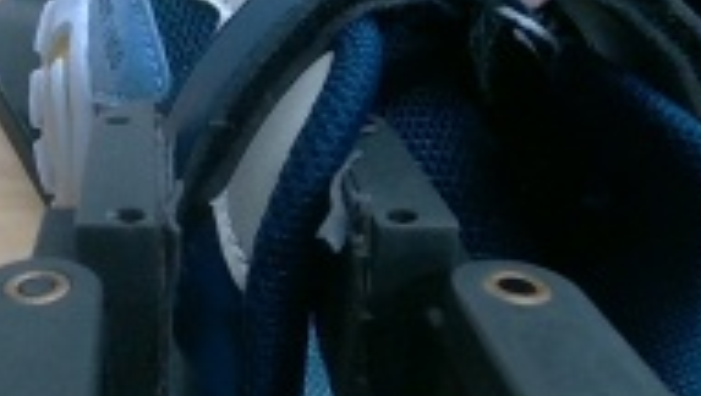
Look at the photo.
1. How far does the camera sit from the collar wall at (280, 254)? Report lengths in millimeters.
Somewhere near 91 mm.
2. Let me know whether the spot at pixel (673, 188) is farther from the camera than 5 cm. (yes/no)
Yes.
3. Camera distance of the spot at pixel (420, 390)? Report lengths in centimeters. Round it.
Roughly 9 cm from the viewpoint.
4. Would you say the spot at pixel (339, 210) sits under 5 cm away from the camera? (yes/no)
No.
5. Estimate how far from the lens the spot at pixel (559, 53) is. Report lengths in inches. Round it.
5 in from the camera.
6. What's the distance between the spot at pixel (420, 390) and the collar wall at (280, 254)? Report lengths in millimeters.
Straight line: 21 mm.
